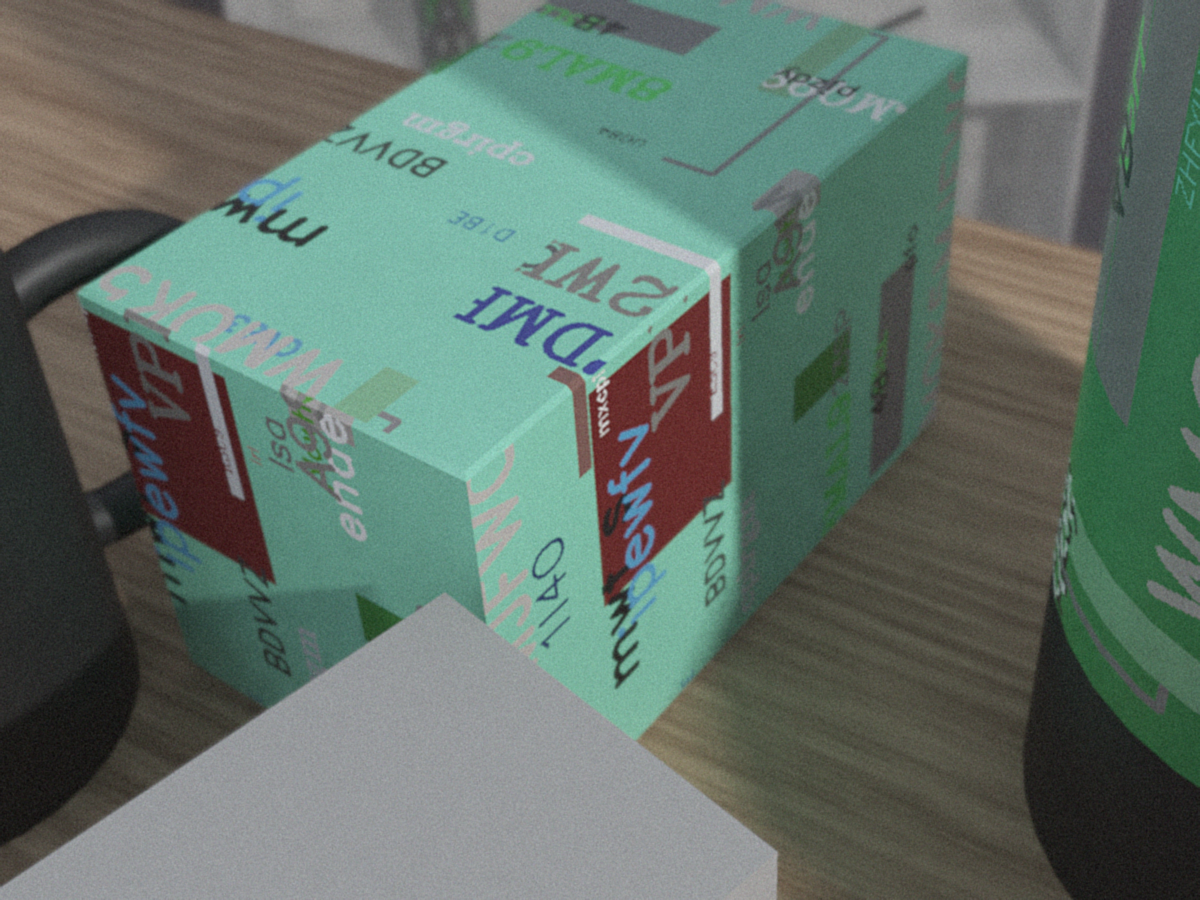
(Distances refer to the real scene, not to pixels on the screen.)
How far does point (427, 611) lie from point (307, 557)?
34 mm

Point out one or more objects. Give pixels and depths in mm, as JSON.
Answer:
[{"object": "box", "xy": [547, 345], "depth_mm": 215}]

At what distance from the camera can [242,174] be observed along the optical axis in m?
0.399

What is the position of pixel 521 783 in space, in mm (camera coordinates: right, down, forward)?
(-9, 36, 183)

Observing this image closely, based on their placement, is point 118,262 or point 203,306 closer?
point 203,306

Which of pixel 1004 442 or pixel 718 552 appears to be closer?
pixel 718 552

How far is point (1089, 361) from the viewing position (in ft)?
0.669

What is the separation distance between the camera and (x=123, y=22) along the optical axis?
46.6cm

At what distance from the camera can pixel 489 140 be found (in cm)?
25.5

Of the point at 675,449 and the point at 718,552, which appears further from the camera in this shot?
the point at 718,552

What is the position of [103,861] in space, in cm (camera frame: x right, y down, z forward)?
(-5.2, 4.3, 17.8)

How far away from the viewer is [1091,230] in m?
1.736

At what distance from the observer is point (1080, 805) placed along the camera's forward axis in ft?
0.738

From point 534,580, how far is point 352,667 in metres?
0.030

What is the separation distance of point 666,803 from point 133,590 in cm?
14.4

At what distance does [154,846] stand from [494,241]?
0.095m

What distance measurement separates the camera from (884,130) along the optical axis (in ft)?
0.830

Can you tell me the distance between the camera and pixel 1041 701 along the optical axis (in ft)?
0.773
